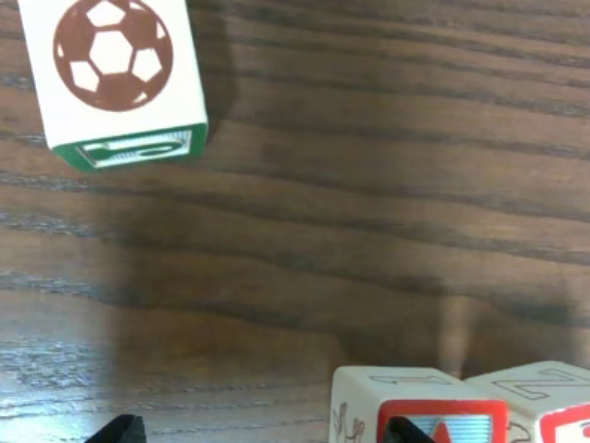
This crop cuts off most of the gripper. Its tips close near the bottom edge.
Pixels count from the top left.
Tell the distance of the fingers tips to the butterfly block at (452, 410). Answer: ~0.041 m
